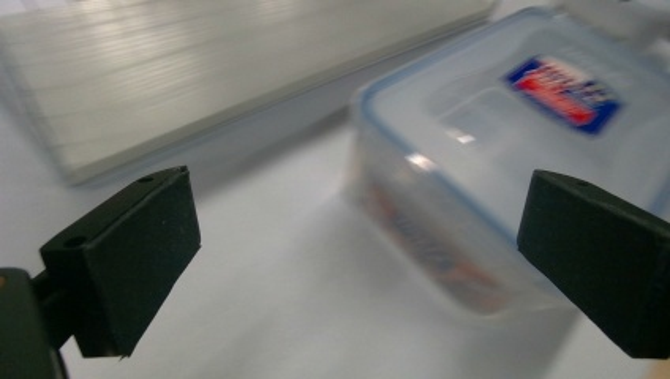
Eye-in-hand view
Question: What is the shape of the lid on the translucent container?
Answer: Rectangular with rounded corners

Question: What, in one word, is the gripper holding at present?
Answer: Nothing

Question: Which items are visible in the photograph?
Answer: A translucent lidded container, a pale flat slab-like object and two black gripper fingers are visible on or above a white surface.

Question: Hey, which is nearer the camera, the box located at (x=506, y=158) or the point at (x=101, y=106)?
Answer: box located at (x=506, y=158)

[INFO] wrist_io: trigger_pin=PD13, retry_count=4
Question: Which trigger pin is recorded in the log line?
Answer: The trigger pin recorded in the log line is PD13.

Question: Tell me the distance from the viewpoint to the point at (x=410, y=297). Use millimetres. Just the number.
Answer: 174

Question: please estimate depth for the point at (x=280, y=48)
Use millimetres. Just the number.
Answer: 254

